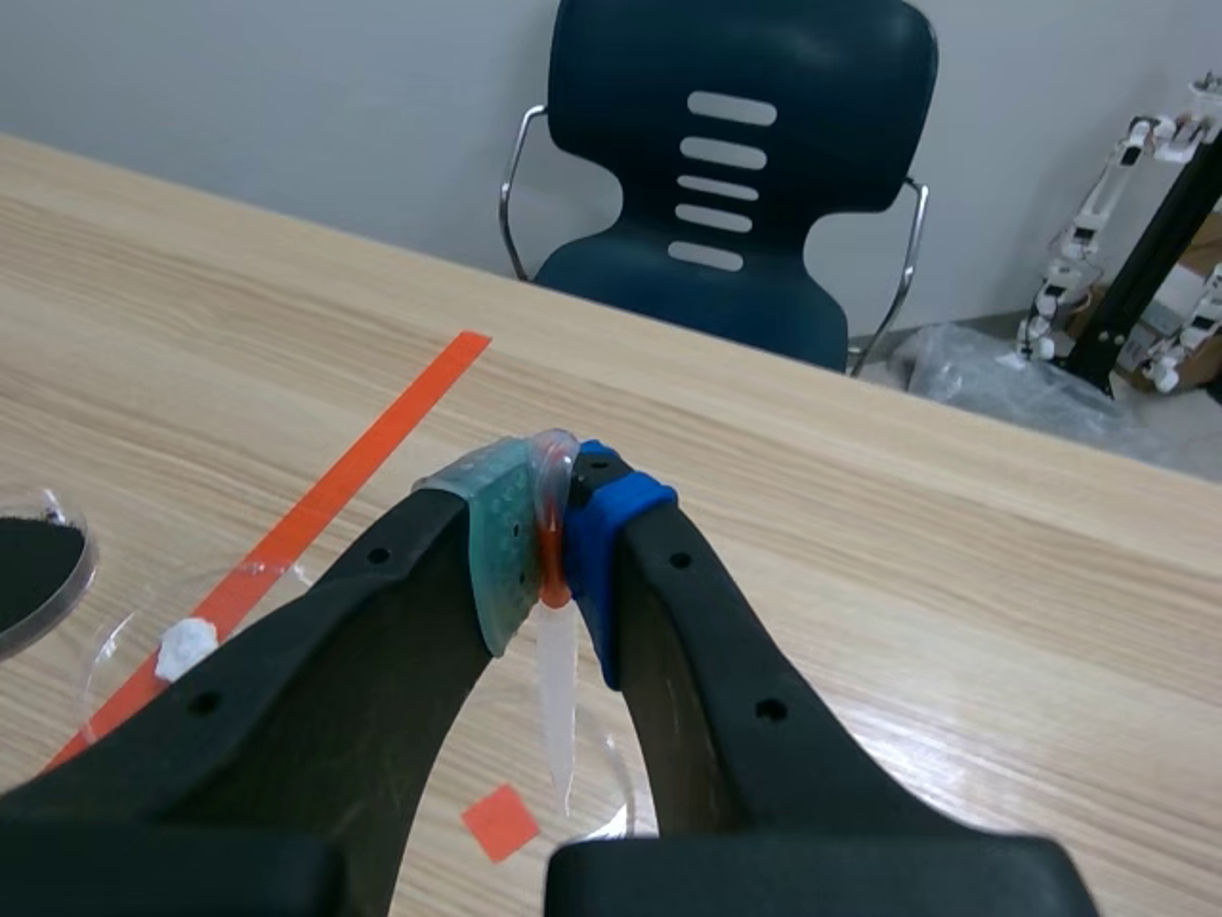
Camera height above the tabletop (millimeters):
273
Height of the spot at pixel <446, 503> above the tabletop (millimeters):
198
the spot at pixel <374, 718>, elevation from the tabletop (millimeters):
194
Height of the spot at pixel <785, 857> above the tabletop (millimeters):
226
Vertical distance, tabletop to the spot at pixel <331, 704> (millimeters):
203
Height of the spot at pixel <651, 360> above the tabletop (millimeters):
0
